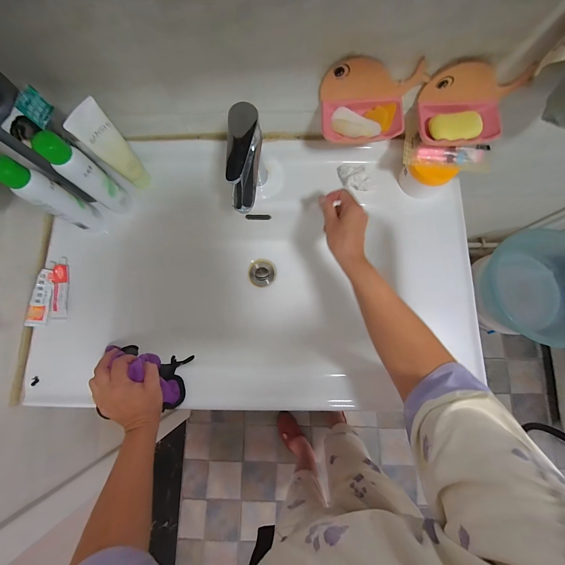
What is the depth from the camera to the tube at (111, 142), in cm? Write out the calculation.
Edges: (74, 109), (148, 184)
Physical size across the line of sight ~ 17.9 cm
Size in pixels = sqrt((148 - 74)**2 + (184 - 109)**2) = 105 px
Focal length ~ 260 px
Distance = focal length * physical size / size in pixels = 260 * 17.9 / 105 = 44.3 cm
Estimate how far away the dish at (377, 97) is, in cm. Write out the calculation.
Edges: (321, 81), (427, 81)
Physical size across the line of sight ~ 16.1 cm
Size in pixels = 427 - 321 = 106 px
Distance = focal length * physical size / size in pixels = 260 * 16.1 / 106 = 39.5 cm
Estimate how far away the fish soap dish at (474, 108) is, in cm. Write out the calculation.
Edges: (421, 140), (536, 64)
Physical size across the line of sight ~ 20.7 cm
Size in pixels = sqrt((536 - 421)**2 + (140 - 64)**2) = 138 px
Distance = focal length * physical size / size in pixels = 260 * 20.7 / 138 = 39.0 cm
